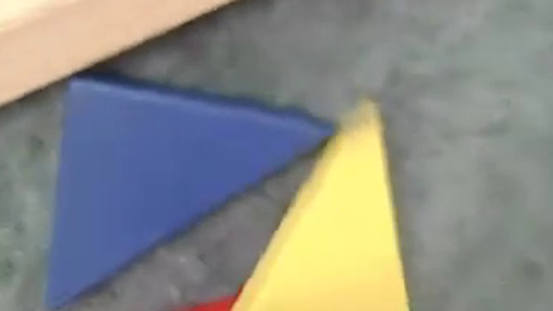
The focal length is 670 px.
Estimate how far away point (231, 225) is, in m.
0.143
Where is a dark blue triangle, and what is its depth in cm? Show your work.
Pixel: (153, 156)
Opposite edges: (104, 78), (193, 221)
Size in pixels = sqrt((193 - 104)**2 + (221 - 78)**2) = 168 px
Physical size ~ 3.1 cm
Distance = focal length * physical size / size in pixels = 670 * 3.1 / 168 = 12.4 cm
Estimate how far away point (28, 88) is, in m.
0.123
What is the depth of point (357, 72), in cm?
13.1
